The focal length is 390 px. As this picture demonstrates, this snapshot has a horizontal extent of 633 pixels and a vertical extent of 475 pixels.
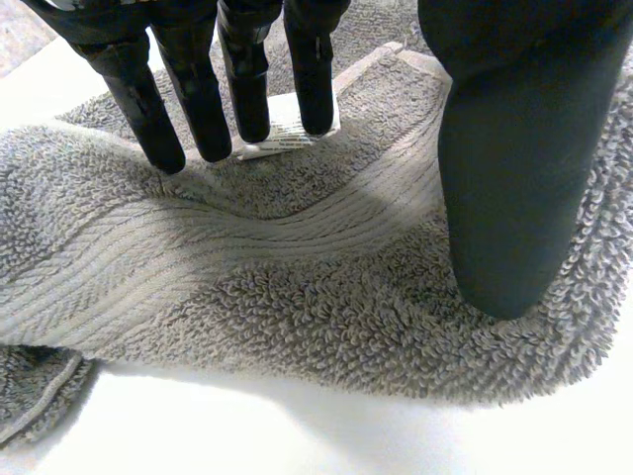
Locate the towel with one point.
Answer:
(297, 298)

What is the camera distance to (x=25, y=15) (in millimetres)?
539

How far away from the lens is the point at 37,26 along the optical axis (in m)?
0.551

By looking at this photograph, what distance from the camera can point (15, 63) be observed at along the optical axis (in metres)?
0.547

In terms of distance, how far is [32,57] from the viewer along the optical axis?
554mm

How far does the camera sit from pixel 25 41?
0.547 metres

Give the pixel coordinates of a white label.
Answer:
(283, 139)
